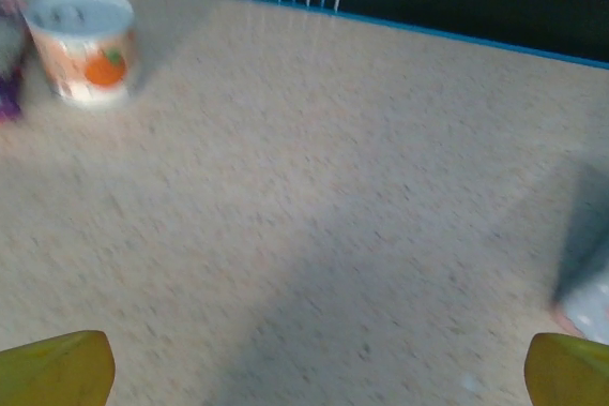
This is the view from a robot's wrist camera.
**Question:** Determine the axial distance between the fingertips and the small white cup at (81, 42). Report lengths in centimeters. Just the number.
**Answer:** 24.4

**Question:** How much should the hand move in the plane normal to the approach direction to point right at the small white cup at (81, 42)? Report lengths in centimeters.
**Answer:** 17.0 to the left, then 4.1 up

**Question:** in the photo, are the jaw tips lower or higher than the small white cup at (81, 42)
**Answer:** lower

